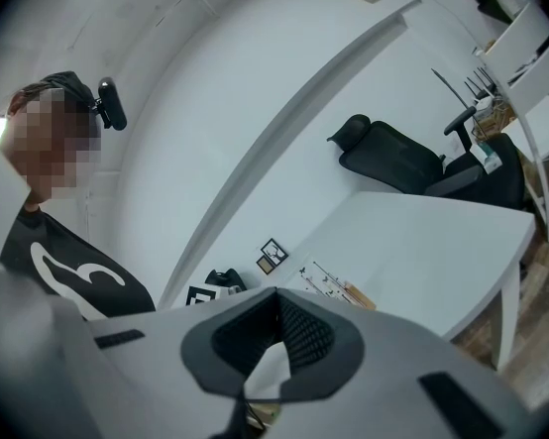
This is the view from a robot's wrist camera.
farther from viewpoint pixel (165, 97) vs pixel (385, 256):
Pixel (165, 97).
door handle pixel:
Not in this picture.
lens-to-pixel (180, 226) distance:
1.281 m.
